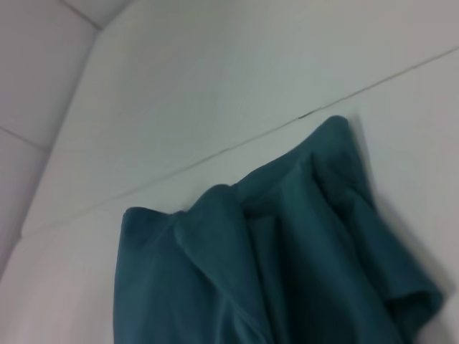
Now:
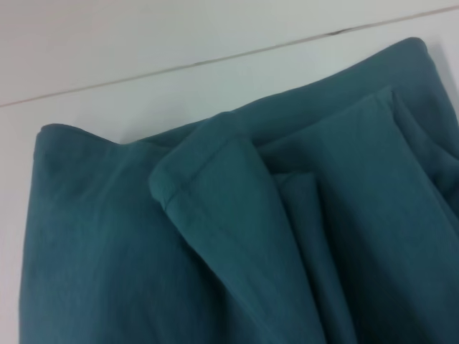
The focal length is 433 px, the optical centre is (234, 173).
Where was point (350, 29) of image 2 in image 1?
[309, 113]
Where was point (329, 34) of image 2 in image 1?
[297, 118]
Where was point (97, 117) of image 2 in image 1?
[167, 197]
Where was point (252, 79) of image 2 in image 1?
[254, 156]
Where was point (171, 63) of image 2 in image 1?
[209, 153]
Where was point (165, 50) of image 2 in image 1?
[205, 144]
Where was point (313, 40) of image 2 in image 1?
[289, 123]
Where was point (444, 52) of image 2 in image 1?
[361, 120]
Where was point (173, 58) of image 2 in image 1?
[210, 149]
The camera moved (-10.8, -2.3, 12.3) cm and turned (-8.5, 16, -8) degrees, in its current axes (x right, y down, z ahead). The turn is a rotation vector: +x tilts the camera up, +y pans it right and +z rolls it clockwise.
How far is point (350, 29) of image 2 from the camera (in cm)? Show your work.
Match in image 1: (309, 113)
Lens distortion: small
With the camera's turn undone = (309, 113) rotated by (8.5, -16, 8) degrees = (200, 49)
Parallax in x = 200 - 350 = -150 px
Pixels from centre = 200 - 234 = -34 px
Depth = (focal length × move right - pixels from centre × move ahead) / parallax = (433 × (-10.8) - (-34) × 12.3) / (-150) = (-4676.4 - (-418.2)) / (-150) = -4258.2 / (-150) = 28.4 cm
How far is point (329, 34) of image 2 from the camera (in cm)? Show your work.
Match in image 1: (297, 118)
Lens distortion: small
With the camera's turn undone = (297, 118) rotated by (8.5, -16, 8) degrees = (187, 52)
Parallax in x = 187 - 329 = -142 px
Pixels from centre = 187 - 234 = -47 px
Depth = (focal length × move right - pixels from centre × move ahead) / parallax = (433 × (-10.8) - (-47) × 12.3) / (-142) = (-4676.4 - (-578.1)) / (-142) = -4098.3 / (-142) = 28.9 cm
